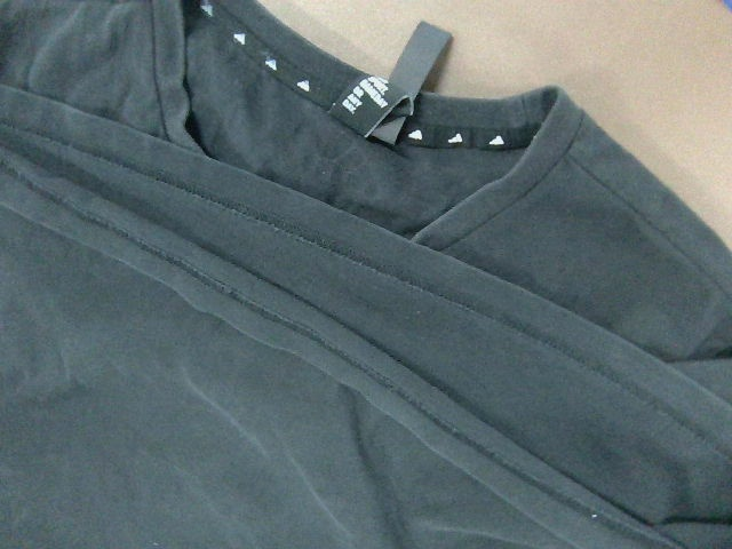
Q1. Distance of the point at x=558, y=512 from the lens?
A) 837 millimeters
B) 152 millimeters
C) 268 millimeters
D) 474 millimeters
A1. C

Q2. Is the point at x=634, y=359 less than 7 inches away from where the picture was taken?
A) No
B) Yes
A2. A

